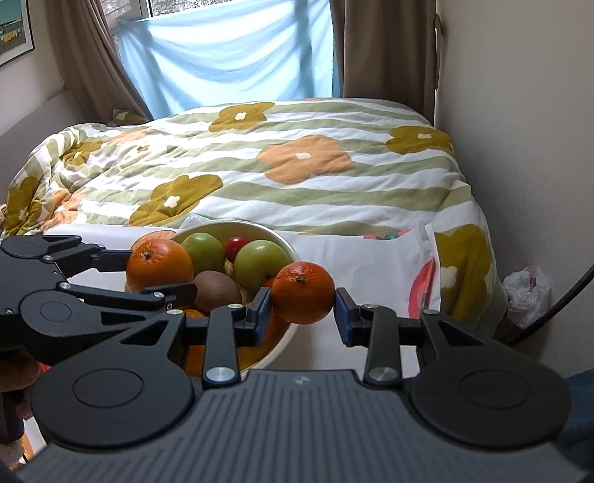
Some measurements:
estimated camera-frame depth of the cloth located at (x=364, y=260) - 31.1 centimeters.
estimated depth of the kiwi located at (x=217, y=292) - 22.8 centimeters.
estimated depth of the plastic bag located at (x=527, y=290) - 50.7 centimeters.
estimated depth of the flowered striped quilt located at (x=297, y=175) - 76.9 centimeters.
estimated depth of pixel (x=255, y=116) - 109.6 centimeters.
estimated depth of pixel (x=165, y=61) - 130.2 centimeters.
